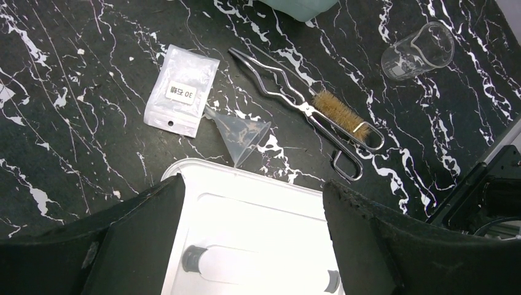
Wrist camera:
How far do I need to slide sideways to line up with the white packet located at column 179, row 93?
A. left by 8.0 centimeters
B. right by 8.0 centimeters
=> A.
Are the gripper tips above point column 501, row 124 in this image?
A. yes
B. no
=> B.
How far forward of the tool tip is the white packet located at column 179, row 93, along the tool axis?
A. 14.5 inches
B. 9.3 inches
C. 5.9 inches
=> C.
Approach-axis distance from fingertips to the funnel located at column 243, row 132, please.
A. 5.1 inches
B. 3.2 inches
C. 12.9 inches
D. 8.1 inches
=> A.
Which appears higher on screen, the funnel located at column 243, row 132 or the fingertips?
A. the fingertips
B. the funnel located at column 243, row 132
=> B.
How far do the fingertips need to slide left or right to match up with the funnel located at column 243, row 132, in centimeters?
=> Left by 1.2 centimeters
